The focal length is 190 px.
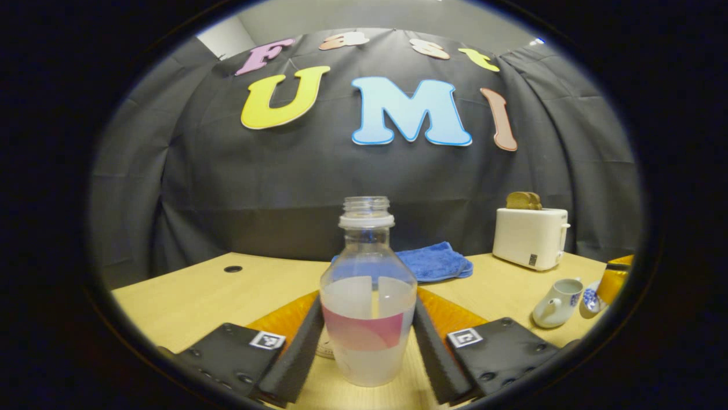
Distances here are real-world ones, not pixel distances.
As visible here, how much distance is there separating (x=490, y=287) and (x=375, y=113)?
0.604 meters

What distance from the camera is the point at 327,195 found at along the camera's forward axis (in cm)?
51.4

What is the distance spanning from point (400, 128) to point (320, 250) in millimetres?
484

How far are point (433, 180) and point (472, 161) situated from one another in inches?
6.51

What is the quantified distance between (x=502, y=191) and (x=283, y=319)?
710 millimetres

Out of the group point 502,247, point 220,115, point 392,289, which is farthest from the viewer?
point 220,115

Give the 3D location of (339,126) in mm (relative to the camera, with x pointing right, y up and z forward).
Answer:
(-73, 268, 510)

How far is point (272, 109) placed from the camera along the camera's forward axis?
20.17 inches

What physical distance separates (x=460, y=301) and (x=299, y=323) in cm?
31.6

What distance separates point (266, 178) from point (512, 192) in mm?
854

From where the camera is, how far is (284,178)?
514 millimetres

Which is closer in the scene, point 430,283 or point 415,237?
point 430,283

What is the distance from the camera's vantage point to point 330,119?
0.512m

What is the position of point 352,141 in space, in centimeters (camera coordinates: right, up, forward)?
(-3.2, 21.0, 50.8)

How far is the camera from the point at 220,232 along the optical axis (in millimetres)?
536

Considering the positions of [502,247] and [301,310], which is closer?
[301,310]

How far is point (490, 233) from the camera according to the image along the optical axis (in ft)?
1.716

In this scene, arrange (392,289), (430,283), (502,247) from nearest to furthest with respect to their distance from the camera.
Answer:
(392,289), (430,283), (502,247)

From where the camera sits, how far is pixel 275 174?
51.4 centimetres

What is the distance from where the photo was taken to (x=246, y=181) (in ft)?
1.681

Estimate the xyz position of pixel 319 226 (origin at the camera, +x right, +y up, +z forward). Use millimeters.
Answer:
(-130, -71, 527)

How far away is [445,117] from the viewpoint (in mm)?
503
